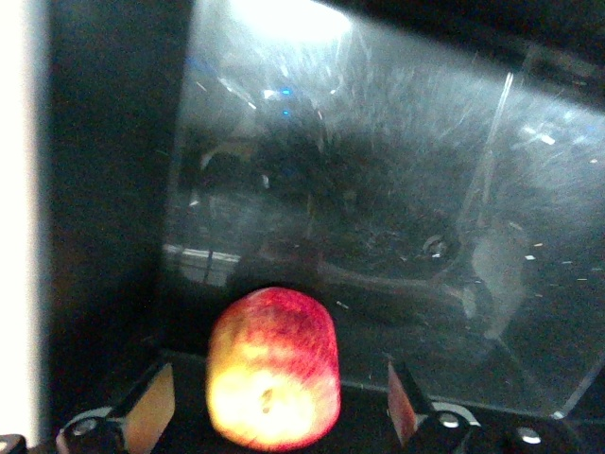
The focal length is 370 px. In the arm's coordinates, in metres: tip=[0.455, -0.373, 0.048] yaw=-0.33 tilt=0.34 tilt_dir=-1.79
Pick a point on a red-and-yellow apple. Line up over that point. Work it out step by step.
Red-and-yellow apple: at (274, 369)
Where the gripper would land: (282, 356)
Gap right in the image ≈ -0.004 m
Gap up in the image ≈ -0.004 m
Image right, in the arm's axes = (cos(yaw), sin(yaw)) = (cos(-0.33), sin(-0.33)) = (0.946, -0.324)
Image up, in the arm's axes = (-sin(yaw), cos(yaw)) = (0.324, 0.946)
Move = gap right * image right + gap up * image up = -0.004 * (0.946, -0.324) + (-0.004) * (0.324, 0.946) = (-0.005, -0.002) m
Target = tip + move = (0.455, -0.373) + (-0.005, -0.002) = (0.450, -0.375) m
Length of the move = sqrt((-0.005)^2 + (-0.002)^2) = 0.005 m
Lined up already (within 0.02 m)? 0.005 < 0.02, so yes
